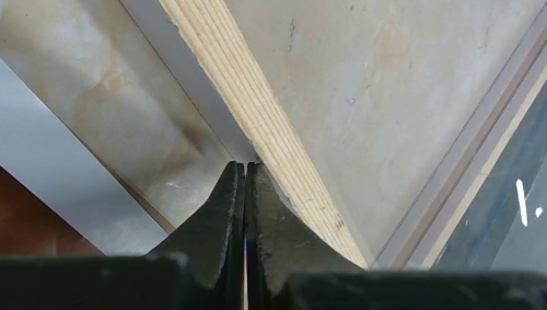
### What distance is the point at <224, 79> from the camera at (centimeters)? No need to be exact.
12 cm, roughly.

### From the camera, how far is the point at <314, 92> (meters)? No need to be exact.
0.18 m.

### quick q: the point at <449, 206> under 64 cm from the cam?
Yes.

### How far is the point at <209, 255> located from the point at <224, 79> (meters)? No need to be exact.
0.06 m

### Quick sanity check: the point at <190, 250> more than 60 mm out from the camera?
Yes.

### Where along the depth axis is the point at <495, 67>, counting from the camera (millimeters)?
That's 308 mm.

